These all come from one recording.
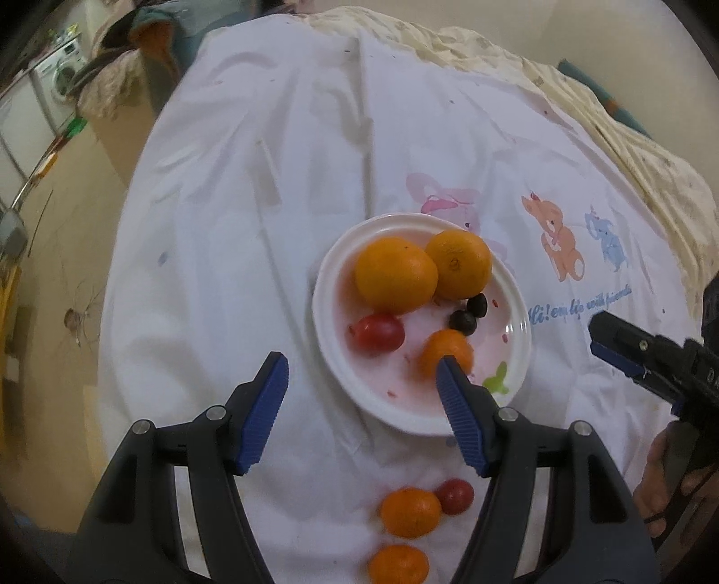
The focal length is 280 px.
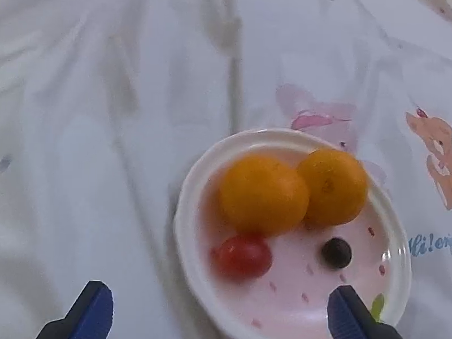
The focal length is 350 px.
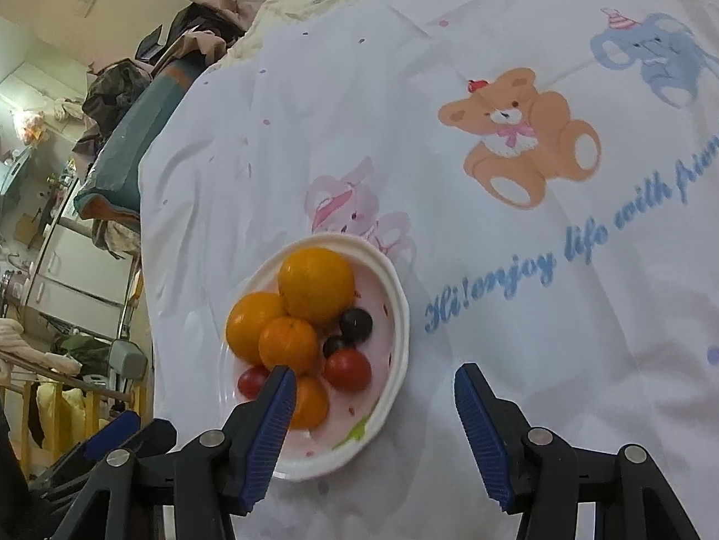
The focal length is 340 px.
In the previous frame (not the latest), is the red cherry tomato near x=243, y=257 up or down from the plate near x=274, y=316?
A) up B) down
A
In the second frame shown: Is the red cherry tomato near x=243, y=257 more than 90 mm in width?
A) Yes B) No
B
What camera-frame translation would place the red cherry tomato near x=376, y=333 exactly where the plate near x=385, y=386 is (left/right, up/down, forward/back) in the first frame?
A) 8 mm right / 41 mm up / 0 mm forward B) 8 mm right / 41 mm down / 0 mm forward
B
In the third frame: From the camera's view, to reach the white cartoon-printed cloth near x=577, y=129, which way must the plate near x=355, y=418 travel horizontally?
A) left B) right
B
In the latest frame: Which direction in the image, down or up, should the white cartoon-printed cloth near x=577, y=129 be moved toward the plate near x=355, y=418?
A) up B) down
B
